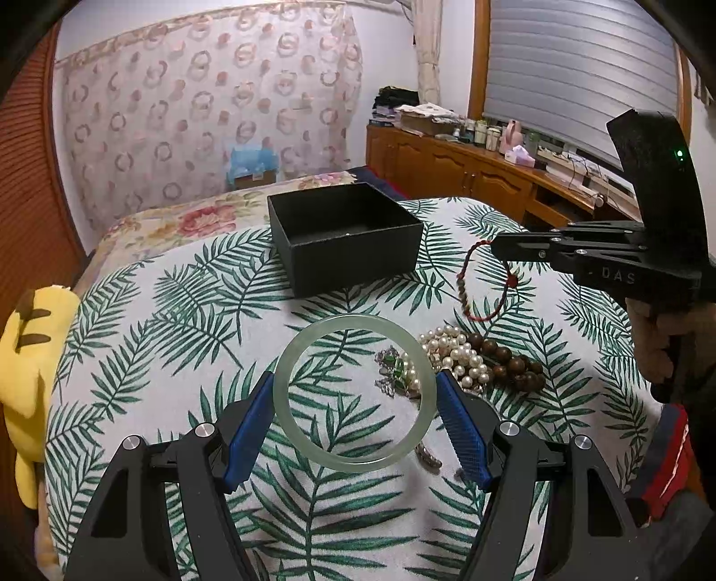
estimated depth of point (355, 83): 1.65 metres
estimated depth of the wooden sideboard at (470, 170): 1.32 metres
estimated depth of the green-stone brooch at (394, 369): 0.18 metres
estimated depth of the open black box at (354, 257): 0.24 metres
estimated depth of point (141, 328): 0.21 metres
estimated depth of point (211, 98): 1.30 metres
